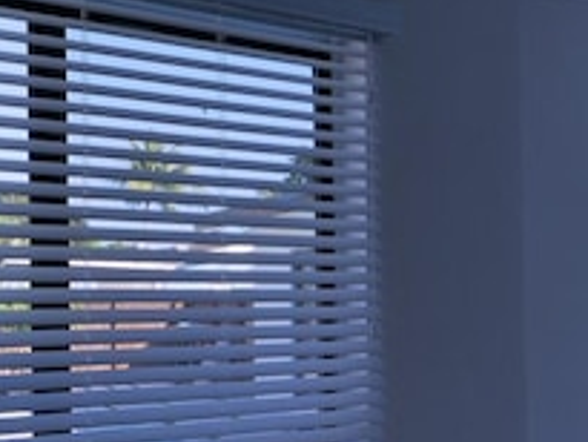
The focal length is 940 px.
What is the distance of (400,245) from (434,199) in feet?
0.60

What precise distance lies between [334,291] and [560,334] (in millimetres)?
1018

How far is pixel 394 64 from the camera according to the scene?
2.72 metres

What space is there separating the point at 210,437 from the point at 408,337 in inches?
24.9

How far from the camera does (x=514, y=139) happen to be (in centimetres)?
289

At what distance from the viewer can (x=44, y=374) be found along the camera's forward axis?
2.23 meters

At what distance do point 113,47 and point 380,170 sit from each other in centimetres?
76

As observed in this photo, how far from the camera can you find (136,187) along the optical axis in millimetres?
2347

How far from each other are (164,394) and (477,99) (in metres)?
1.28

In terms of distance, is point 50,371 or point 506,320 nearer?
point 50,371

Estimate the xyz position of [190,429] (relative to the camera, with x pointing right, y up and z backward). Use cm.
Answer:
(-25, -51, -234)

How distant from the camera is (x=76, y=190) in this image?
2262 millimetres

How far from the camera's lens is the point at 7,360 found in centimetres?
217

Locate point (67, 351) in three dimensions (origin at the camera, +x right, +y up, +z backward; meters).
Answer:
(-0.51, -0.31, -2.26)

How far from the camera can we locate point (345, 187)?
2607mm

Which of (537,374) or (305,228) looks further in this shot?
(537,374)

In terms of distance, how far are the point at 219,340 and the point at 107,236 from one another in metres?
0.36

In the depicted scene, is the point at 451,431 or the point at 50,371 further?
the point at 451,431

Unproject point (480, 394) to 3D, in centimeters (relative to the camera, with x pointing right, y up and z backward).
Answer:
(56, -52, -275)

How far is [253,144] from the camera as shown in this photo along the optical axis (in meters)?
2.50

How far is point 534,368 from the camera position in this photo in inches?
122
